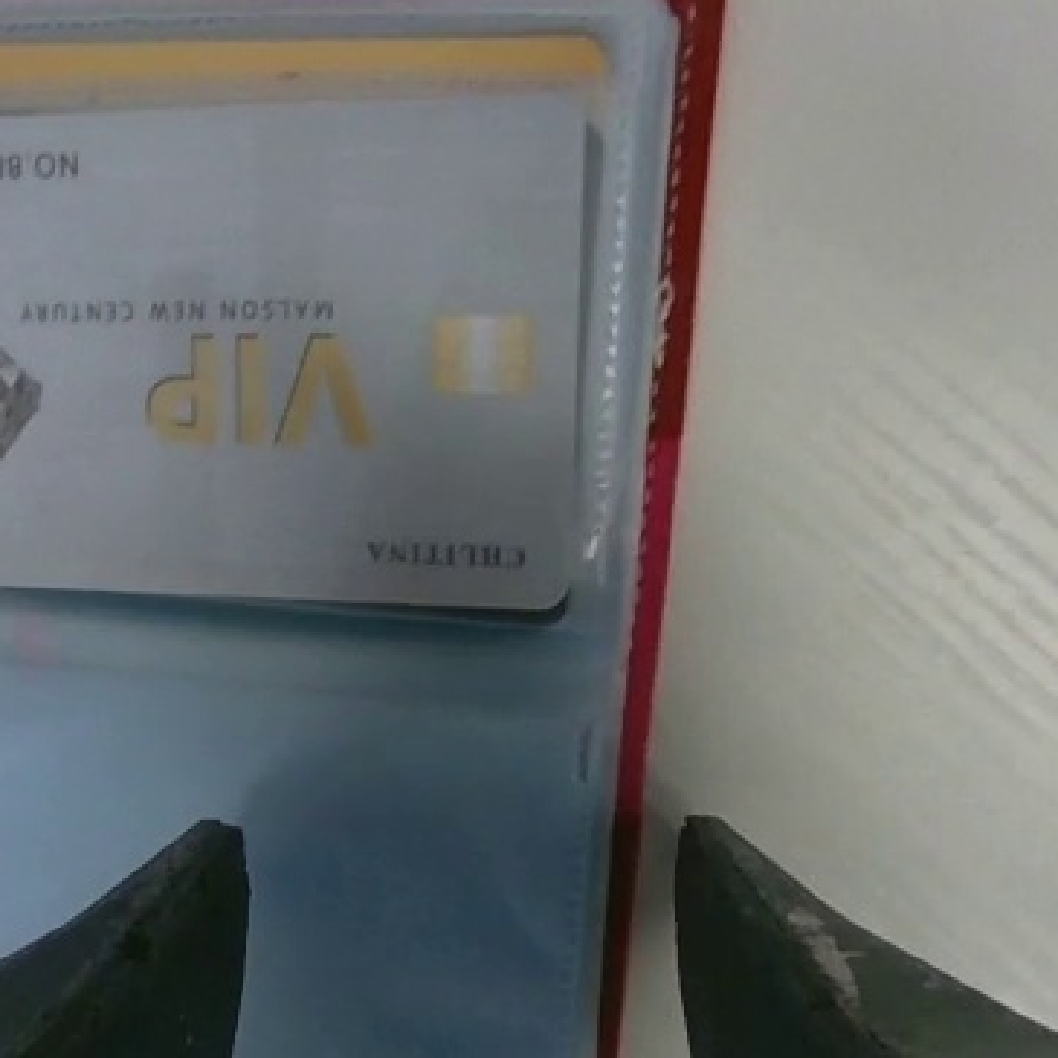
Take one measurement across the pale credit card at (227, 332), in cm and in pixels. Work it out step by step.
True span ≈ 5.3 cm
Opposite edges: (222, 108), (234, 595)
Span in pixels = √((234 − 222)² + (595 − 108)²) = 487 px
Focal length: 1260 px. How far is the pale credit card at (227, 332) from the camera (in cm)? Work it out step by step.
Depth = focal length × true span ÷ span in pixels = 1260 × 5.3 ÷ 487 = 13.7 cm
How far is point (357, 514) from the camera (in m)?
0.14
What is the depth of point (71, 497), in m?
0.15
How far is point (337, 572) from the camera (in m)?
0.14
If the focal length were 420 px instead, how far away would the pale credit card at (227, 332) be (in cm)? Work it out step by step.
Depth = focal length × true span ÷ span in pixels = 420 × 5.3 ÷ 487 = 4.6 cm
